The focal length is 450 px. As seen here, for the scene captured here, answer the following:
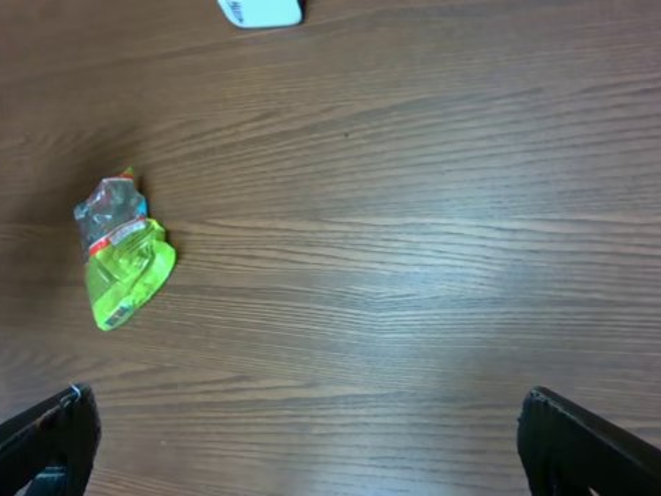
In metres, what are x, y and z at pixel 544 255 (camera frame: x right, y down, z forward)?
(0.187, 0.007, 0.401)

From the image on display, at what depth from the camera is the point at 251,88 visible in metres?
0.500

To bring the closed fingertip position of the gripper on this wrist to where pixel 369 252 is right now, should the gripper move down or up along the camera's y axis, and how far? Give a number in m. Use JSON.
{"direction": "up", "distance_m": 0.030}

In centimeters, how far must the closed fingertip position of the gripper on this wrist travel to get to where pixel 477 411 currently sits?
35.1

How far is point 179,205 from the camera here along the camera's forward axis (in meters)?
0.506

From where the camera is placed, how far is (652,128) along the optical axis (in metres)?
0.391

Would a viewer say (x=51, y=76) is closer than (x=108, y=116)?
No

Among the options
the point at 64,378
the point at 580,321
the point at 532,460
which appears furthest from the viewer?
the point at 64,378

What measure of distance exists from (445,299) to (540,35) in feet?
0.860

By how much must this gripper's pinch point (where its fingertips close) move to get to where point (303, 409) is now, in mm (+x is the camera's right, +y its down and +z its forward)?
(-22, 126, 346)

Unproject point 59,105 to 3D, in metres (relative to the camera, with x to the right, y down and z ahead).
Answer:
(-0.365, -0.192, 0.577)

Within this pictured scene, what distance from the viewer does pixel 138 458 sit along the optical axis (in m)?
0.483

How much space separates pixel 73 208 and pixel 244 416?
1.115 feet

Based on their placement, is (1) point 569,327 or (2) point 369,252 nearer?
(1) point 569,327

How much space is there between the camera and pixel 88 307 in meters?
0.524

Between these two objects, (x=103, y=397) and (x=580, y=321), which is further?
(x=103, y=397)

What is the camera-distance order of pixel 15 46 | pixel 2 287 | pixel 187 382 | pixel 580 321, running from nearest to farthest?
pixel 580 321 < pixel 187 382 < pixel 2 287 < pixel 15 46

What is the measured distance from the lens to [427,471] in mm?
405

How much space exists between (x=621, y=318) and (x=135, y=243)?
0.462 metres

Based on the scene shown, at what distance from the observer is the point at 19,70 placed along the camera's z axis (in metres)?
0.606

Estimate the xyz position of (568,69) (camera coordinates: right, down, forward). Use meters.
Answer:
(0.215, -0.162, 0.414)

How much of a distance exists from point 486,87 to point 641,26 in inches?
5.25

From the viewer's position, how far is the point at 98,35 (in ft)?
1.879

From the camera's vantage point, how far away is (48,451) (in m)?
0.076

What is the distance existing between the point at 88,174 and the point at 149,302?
0.191 m

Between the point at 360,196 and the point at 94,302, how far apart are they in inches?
12.40

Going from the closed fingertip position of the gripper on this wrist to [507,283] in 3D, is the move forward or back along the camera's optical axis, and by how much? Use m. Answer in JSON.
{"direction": "forward", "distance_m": 0.311}
